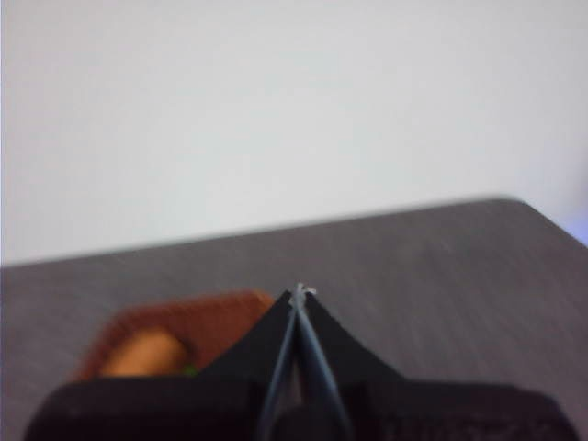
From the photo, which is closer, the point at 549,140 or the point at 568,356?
the point at 568,356

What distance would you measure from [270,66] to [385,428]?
63.0 cm

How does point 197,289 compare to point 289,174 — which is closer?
point 197,289

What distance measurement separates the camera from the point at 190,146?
682 mm

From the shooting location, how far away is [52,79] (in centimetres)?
62.1

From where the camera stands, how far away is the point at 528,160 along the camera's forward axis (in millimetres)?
728

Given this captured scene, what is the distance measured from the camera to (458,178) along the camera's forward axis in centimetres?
74.5

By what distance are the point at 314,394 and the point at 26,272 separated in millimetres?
809

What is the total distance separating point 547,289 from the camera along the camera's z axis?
522 mm

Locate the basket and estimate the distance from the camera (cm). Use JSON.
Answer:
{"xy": [197, 316], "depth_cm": 48.5}

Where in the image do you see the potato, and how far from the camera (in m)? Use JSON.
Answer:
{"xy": [142, 354], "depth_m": 0.409}

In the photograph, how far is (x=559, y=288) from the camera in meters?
0.52

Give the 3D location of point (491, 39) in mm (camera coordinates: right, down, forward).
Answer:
(283, -267, 619)

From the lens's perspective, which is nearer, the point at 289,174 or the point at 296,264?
the point at 296,264

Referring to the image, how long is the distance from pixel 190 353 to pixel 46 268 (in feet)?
1.38

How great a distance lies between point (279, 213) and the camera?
75.7 cm

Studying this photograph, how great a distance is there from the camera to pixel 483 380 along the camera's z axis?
41.3cm

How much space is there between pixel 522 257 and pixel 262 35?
49.1cm

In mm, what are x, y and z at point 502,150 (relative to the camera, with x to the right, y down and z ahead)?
(345, -119, 716)
